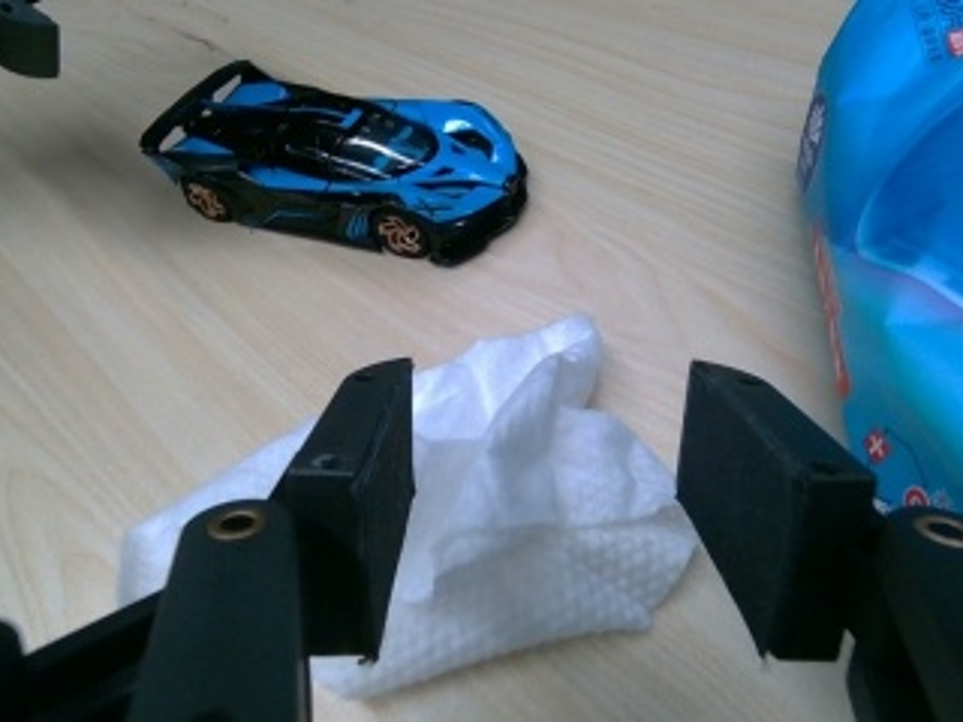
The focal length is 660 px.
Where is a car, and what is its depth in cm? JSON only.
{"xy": [380, 172], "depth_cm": 23.9}
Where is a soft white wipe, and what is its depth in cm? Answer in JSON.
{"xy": [549, 536], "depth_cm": 15.4}
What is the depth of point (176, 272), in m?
0.252
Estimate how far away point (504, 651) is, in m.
0.146
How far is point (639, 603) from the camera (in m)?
0.150
